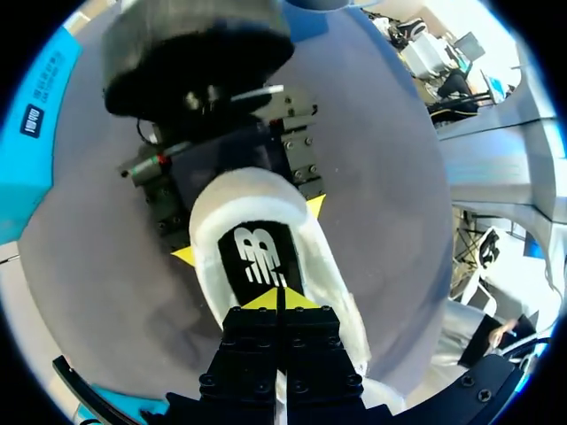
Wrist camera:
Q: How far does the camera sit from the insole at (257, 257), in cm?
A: 14.4
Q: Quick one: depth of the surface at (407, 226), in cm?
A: 22.3
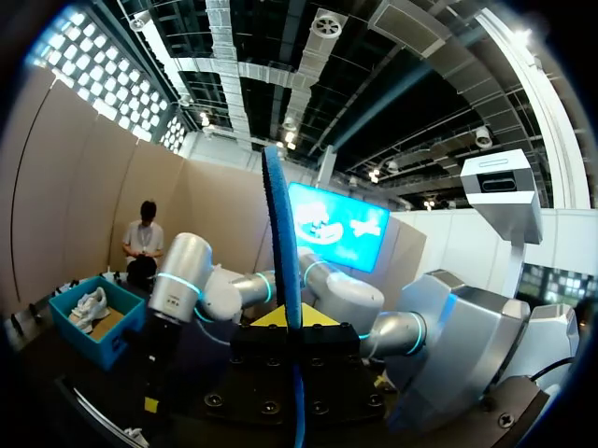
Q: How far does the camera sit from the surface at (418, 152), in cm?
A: 469.1
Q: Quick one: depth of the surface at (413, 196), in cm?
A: 710.9
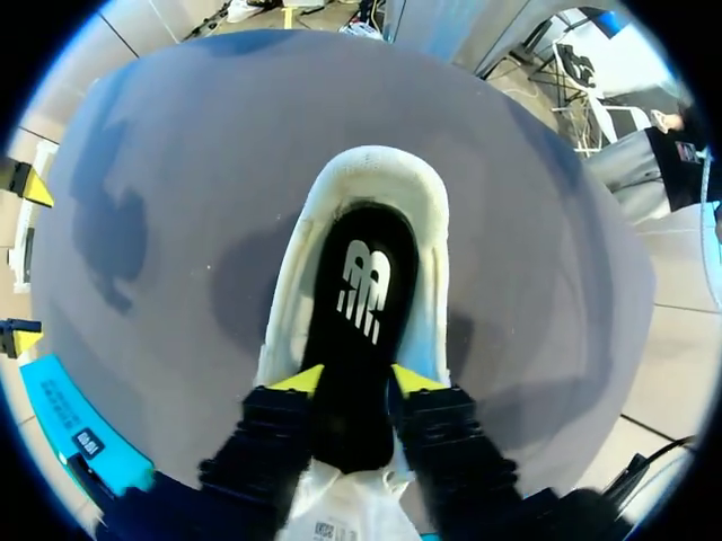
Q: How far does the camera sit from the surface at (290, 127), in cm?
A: 17.7
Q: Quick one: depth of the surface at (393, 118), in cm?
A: 18.3
